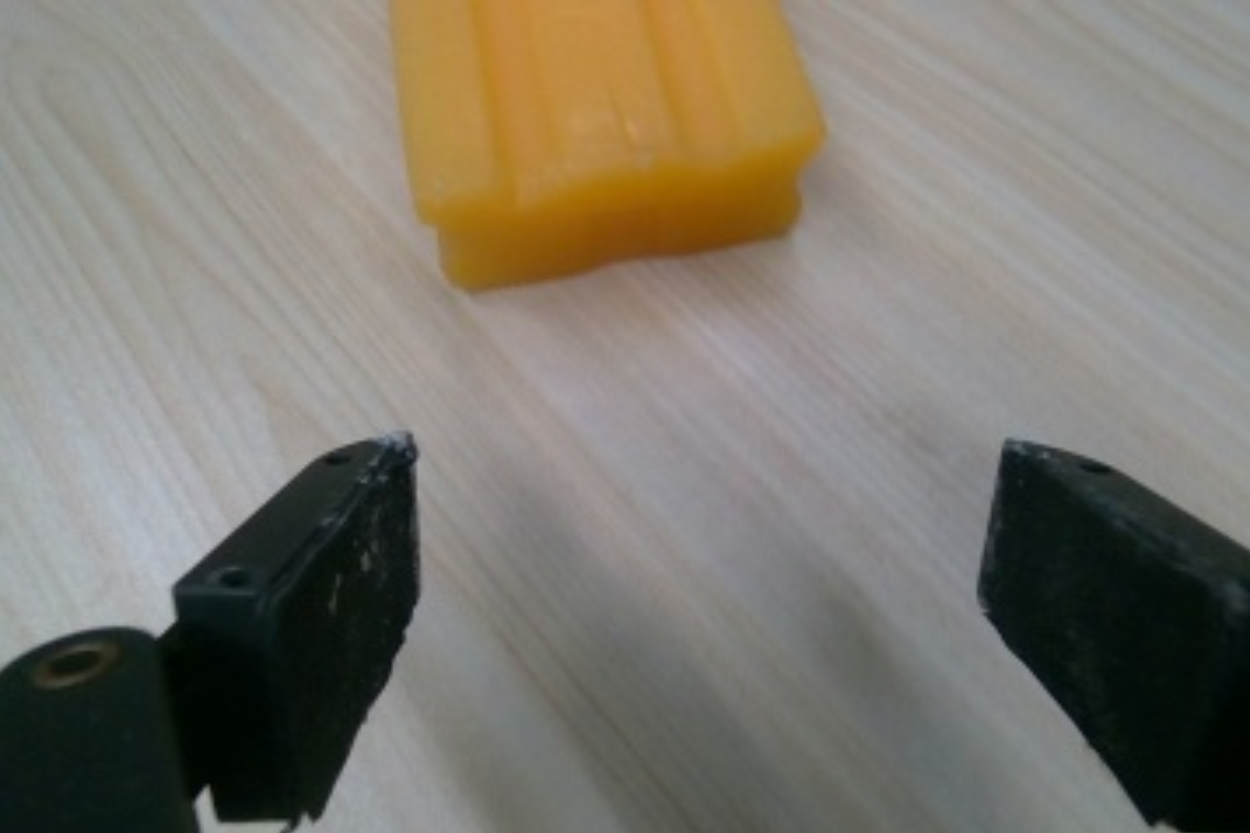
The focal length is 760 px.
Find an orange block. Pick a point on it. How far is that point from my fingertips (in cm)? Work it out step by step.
Where the fingertips would meet: pixel (685, 478), depth ≈ 11.2 cm
Orange block: pixel (603, 113), depth ≈ 12.8 cm
Ahead = object depth - fingertip depth = 12.8 - 11.2 = 1.6 cm
Right of the fingertips ≈ -1.2 cm
Down from the fingertips ≈ -6.0 cm
Straight-line distance = √(ahead² + right² + down²) = √(1.6² + (-1.2)² + (-6.0)²) = 6.3 cm
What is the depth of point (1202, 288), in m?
0.15
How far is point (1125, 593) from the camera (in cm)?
7.2
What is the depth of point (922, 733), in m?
0.12
